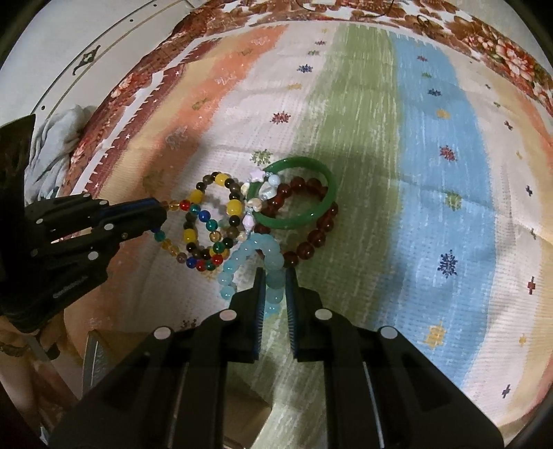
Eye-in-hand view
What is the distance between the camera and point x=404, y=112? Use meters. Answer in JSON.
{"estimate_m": 0.187}

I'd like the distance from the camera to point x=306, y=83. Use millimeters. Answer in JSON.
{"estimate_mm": 233}

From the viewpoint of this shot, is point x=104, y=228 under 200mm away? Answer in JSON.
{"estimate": true}

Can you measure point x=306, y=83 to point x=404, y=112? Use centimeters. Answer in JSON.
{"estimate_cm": 13.1}

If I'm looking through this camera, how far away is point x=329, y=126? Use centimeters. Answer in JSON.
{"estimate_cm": 20.1}

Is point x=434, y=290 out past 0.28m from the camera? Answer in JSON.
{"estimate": false}

